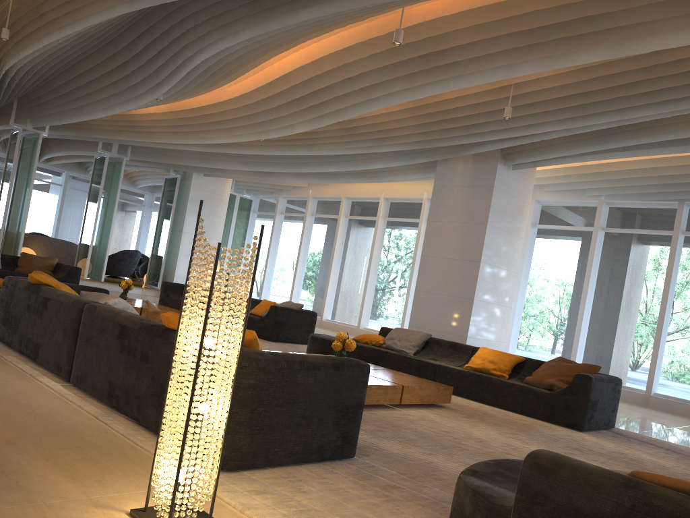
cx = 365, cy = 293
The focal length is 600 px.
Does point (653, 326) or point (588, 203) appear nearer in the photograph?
point (653, 326)

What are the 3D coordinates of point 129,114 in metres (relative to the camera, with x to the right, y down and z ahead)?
(-5.06, -3.84, 12.82)

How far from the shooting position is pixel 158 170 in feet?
56.4

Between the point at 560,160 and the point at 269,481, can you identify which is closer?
the point at 269,481

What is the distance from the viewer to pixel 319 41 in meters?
7.45

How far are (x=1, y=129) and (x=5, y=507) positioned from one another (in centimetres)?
1726

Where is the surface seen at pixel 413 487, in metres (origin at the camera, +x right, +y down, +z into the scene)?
(0.25, 1.02, 3.12)

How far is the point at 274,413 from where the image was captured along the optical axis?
2959mm

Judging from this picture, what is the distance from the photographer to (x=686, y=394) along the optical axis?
9.86m

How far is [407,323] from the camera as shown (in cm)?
1387

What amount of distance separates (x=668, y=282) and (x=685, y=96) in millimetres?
4555

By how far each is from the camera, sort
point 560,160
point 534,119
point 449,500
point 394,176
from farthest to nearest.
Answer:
point 394,176 → point 560,160 → point 534,119 → point 449,500

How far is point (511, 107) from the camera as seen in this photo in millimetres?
7512

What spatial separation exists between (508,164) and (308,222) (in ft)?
26.3

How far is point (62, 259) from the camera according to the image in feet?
54.9

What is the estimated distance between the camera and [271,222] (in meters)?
18.1

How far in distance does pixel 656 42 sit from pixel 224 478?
500 centimetres

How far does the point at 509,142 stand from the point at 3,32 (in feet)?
23.2

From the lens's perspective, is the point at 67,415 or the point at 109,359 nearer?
the point at 67,415

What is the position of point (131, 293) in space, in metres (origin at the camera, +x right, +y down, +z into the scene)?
(-6.21, -0.01, 15.81)

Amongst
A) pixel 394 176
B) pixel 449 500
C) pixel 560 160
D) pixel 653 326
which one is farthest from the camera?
pixel 394 176

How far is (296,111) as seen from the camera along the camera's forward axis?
9.83 metres

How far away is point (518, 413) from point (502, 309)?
13.6ft
